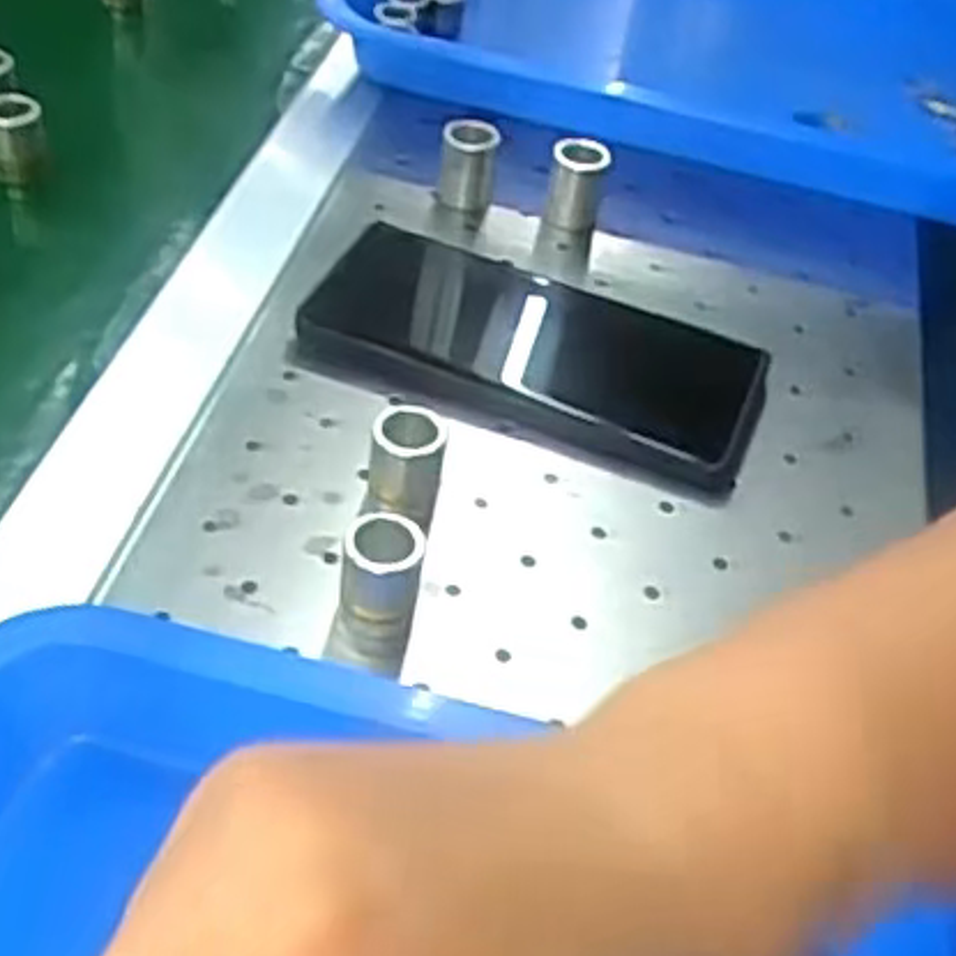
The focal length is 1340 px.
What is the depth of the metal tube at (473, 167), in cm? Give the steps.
Edges: (476, 117), (458, 213)
Real size across the line of sight ≈ 4.1 cm
Size in the image = √((476 − 458)² + (213 − 117)²) = 98 px
Depth = focal length × real size ÷ size in the image = 1340 × 4.1 ÷ 98 = 56.1 cm
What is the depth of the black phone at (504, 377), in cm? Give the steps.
Edges: (314, 286), (754, 431)
Real size across the line of sight ≈ 17.1 cm
Size in the image = √((754 − 314)² + (431 − 286)²) = 463 px
Depth = focal length × real size ÷ size in the image = 1340 × 17.1 ÷ 463 = 49.5 cm
